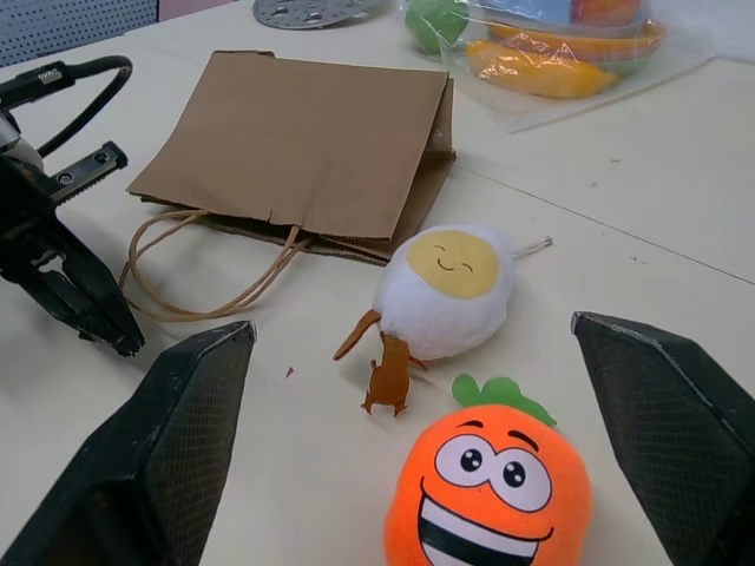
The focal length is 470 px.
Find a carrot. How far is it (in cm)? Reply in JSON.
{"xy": [491, 489], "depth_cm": 15.4}
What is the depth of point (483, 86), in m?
0.487
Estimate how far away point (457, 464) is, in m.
0.163
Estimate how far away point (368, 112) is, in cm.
33.0
